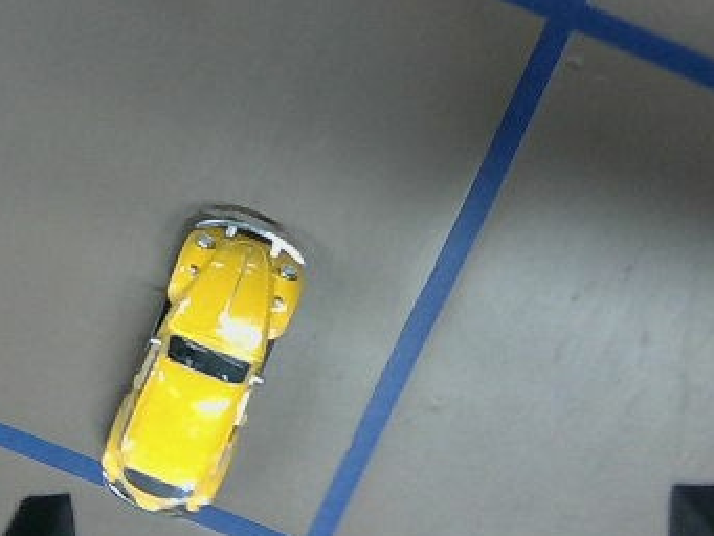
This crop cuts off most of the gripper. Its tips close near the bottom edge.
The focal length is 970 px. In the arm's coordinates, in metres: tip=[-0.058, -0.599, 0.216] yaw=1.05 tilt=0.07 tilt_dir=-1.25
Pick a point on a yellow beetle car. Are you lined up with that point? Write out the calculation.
Yellow beetle car: pixel (237, 277)
Going straight down, the gripper lands at: (349, 223)
Offset right in the picture ≈ -0.042 m
Offset up in the picture ≈ -0.014 m
Picture right, in the arm's axes = (cos(yaw), sin(yaw)) = (cos(1.05), sin(1.05)) = (0.498, 0.867)
Picture up, in the arm's axes = (-sin(yaw), cos(yaw)) = (-0.867, 0.498)
Move = offset right × picture right + offset up × picture up = -0.042 × (0.498, 0.867) + (-0.014) × (-0.867, 0.498) = (-0.009, -0.043) m
Goal = tip + move = (-0.058, -0.599) + (-0.009, -0.043) = (-0.067, -0.642) m
Distance to move = √((-0.009)² + (-0.043)²) = 0.044 m
Lined up (within 0.02 m)? 0.044 ≥ 0.02, so no
